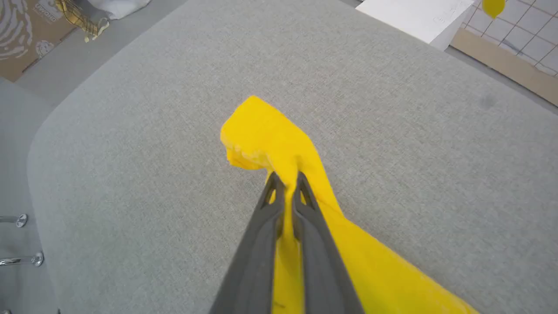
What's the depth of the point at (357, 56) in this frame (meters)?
0.233 m.
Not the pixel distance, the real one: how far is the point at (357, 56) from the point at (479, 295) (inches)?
9.0 in.
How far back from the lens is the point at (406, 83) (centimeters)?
20.9 cm.
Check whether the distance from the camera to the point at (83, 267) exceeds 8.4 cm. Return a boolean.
True
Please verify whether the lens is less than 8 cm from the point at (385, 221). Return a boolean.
False
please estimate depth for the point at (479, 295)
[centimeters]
13.3 cm.
